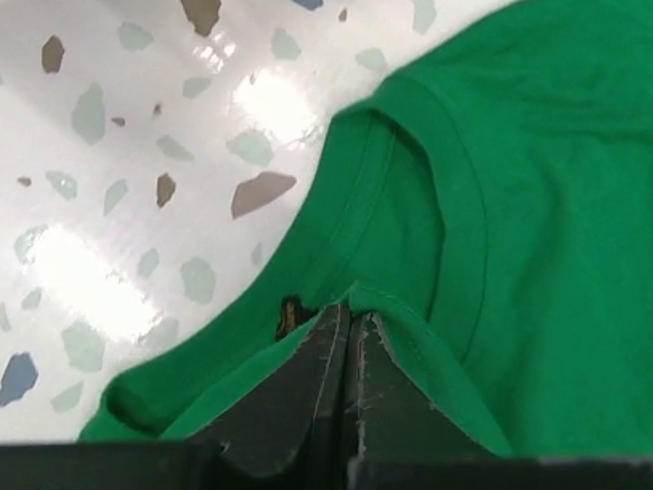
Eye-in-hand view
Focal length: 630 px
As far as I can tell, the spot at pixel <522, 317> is 24.3 cm from the camera.
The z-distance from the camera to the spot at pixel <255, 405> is 9.1 cm.
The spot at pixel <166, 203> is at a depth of 24.6 cm.
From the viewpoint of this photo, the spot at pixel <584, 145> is 23.8 cm away.
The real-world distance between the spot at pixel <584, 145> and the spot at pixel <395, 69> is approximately 8.1 cm.
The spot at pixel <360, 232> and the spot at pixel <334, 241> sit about 1.1 cm from each other.
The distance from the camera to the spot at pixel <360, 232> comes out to 24.2 cm.
